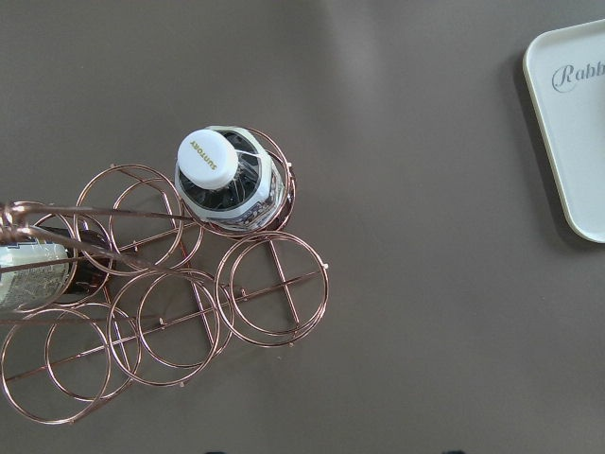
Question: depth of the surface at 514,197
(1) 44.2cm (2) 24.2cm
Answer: 1

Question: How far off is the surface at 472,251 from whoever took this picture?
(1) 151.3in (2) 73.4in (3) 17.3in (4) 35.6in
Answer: 3

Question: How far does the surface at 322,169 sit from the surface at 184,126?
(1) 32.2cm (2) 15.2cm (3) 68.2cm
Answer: 2

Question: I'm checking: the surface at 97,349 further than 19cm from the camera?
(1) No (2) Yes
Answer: 2

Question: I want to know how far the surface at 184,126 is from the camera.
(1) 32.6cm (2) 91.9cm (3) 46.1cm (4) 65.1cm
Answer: 3

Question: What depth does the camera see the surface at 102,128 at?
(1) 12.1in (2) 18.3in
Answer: 2

